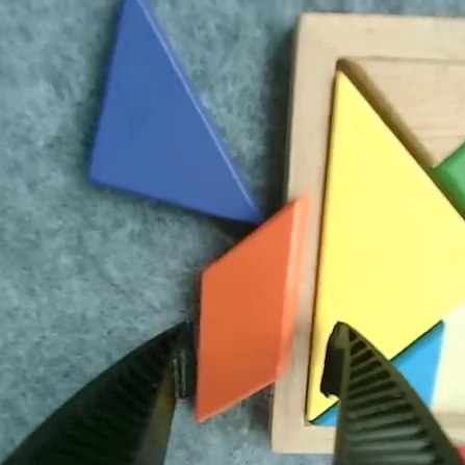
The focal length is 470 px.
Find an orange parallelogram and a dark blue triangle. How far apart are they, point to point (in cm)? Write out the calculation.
Orange parallelogram: pixel (248, 301), depth ~ 11.8 cm
Dark blue triangle: pixel (159, 135), depth ~ 11.3 cm
Difference in the image plane ~ 4.6 cm
Depth difference = 11.8 - 11.3 = 0.5 cm
Total distance = sqrt(difference in the image plane**2 + depth difference**2) = sqrt(4.6**2 + 0.5**2) = 4.6 cm
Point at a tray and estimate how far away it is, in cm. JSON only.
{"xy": [300, 124], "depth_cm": 11.3}
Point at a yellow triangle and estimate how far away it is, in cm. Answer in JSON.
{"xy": [383, 250], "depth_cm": 12.2}
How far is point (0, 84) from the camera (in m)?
0.117
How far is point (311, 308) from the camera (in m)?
0.128
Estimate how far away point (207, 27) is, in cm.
11.4
